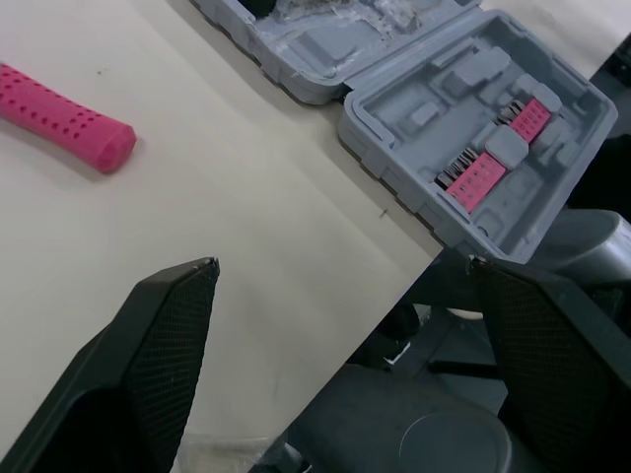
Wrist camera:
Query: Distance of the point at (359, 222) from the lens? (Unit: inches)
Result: 7.6 in.
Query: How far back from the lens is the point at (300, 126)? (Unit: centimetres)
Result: 20.8 cm.
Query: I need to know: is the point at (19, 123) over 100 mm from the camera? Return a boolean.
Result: True
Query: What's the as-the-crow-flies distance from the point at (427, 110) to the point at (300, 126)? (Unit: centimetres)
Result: 7.6 cm.
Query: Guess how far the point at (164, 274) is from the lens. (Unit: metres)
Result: 0.080 m.
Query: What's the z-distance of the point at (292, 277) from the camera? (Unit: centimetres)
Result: 17.0 cm.
